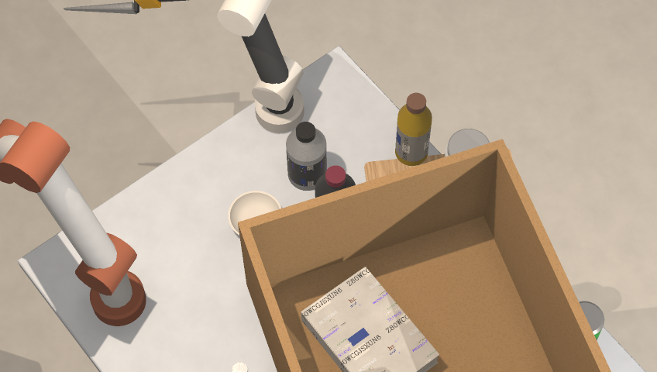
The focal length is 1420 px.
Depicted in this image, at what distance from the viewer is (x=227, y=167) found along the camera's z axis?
7.469 feet

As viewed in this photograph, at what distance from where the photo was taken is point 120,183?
3240mm

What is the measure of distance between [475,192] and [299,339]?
0.34m

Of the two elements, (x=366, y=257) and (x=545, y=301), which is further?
(x=366, y=257)

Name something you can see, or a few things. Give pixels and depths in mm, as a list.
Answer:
- book [367,329]: 2105 mm

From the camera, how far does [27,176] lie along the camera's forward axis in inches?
70.38

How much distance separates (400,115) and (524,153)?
3.751 ft

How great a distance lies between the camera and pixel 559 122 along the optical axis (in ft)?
10.85

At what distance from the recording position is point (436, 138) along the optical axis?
129.49 inches

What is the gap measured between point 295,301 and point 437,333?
0.22 meters

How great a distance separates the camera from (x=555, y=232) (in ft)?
10.42

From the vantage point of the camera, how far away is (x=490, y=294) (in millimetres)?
2168

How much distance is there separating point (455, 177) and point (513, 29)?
1430mm

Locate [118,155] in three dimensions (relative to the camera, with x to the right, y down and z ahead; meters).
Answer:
(-0.483, -0.070, 3.273)

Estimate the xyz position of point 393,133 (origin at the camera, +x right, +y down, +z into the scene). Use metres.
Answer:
(0.105, -0.085, 2.304)

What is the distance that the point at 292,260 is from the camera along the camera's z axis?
2125 millimetres

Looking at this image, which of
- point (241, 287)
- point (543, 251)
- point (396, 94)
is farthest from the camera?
point (396, 94)

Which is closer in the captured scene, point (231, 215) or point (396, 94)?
point (231, 215)
